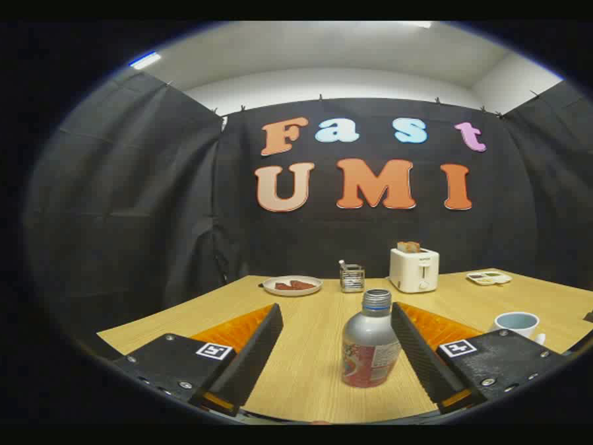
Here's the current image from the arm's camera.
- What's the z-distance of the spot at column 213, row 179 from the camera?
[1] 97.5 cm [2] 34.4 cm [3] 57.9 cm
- 1
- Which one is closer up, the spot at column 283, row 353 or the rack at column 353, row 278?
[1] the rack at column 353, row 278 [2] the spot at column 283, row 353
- 2
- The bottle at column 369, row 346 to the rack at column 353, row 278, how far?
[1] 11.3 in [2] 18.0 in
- 2
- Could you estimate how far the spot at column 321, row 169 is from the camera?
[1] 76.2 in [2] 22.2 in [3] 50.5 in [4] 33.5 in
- 4
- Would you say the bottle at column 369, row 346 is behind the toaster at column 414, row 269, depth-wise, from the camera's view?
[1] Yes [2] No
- 2
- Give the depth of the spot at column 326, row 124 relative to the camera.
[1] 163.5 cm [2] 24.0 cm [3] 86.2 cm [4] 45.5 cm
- 3
